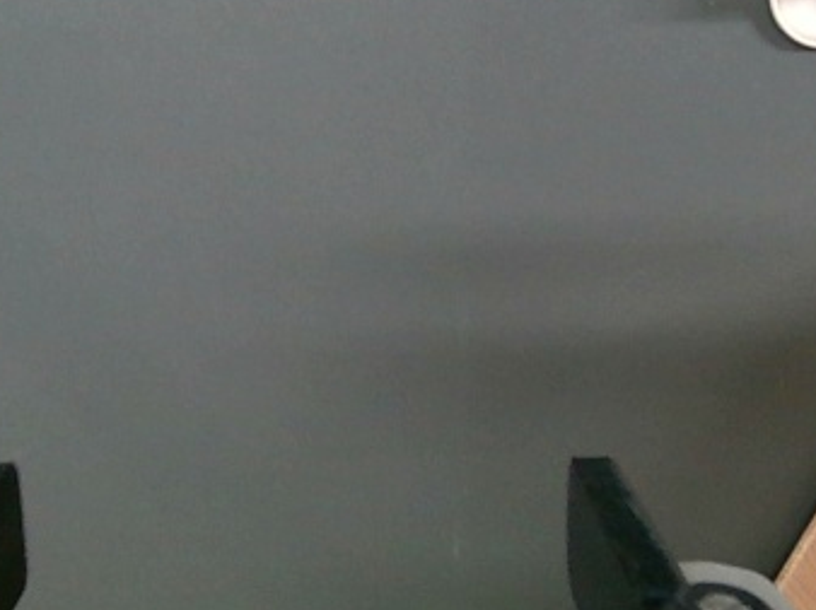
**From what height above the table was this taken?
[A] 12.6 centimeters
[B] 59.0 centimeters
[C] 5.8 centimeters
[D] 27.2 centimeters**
[B]

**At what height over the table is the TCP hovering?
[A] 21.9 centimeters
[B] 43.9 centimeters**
[B]

